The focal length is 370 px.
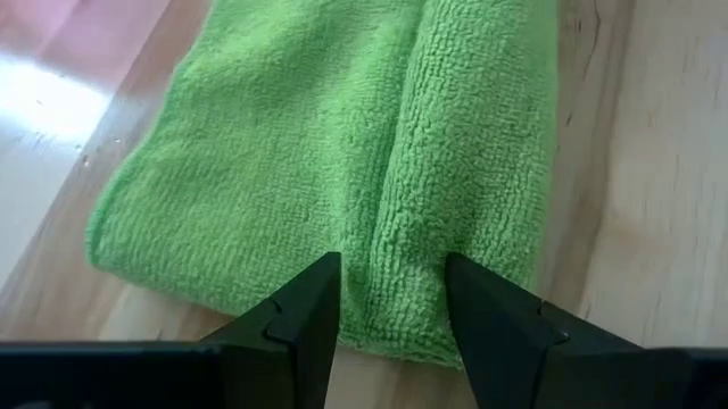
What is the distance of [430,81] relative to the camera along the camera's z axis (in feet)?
0.361

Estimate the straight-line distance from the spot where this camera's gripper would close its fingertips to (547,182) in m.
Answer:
0.052

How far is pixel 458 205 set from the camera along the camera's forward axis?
0.352 ft

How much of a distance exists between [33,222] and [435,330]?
13.9cm

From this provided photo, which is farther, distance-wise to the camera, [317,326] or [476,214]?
[476,214]

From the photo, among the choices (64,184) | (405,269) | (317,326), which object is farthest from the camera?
(64,184)

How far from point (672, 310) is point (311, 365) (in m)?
0.103

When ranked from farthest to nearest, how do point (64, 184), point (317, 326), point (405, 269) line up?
1. point (64, 184)
2. point (405, 269)
3. point (317, 326)

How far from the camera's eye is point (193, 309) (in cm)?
12.1

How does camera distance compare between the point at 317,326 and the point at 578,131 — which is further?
the point at 578,131

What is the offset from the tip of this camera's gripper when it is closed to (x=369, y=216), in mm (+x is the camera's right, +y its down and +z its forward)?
(-10, -17, 3)

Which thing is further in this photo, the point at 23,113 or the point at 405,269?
the point at 23,113

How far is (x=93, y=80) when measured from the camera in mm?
141

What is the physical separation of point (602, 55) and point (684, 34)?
2.8cm

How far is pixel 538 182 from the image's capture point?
0.359 feet

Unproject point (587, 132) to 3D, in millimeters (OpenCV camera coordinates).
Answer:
(72, -25, 119)

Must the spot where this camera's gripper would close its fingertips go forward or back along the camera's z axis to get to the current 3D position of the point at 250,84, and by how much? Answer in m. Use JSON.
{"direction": "forward", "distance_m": 0.024}

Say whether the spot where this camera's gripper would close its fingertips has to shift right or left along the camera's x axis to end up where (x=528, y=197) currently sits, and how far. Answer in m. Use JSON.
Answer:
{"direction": "right", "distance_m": 0.037}

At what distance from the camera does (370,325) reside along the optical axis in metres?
0.104

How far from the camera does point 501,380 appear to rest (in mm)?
73

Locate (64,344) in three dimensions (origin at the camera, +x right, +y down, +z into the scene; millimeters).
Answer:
(-29, 13, 35)

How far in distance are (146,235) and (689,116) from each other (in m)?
0.179

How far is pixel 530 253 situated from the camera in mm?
105

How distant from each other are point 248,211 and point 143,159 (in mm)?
43

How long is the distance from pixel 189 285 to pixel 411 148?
0.080 m

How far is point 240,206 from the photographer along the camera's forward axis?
12.1cm

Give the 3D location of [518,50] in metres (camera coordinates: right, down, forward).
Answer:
(0.048, -0.050, 0.115)
